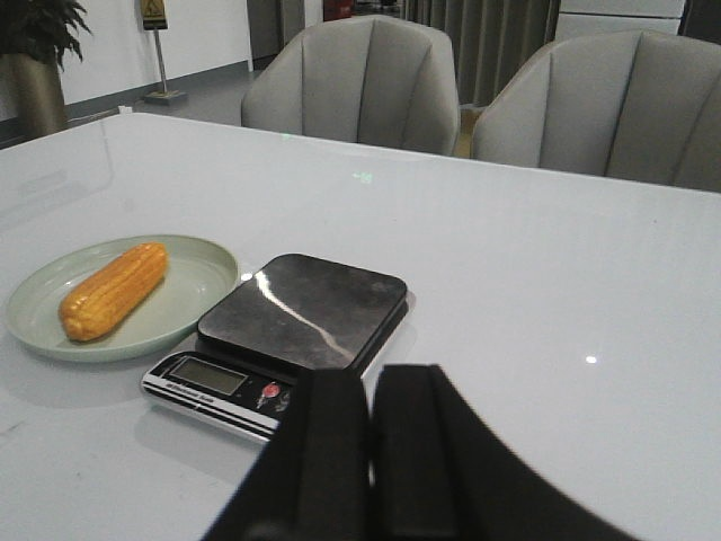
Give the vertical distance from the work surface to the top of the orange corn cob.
approximately 48 mm
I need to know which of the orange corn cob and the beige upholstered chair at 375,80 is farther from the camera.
the beige upholstered chair
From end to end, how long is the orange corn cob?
approximately 121 mm
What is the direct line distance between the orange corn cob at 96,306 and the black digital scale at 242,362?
approximately 138 mm
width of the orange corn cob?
approximately 45 mm
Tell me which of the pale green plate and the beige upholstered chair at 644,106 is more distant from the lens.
the beige upholstered chair
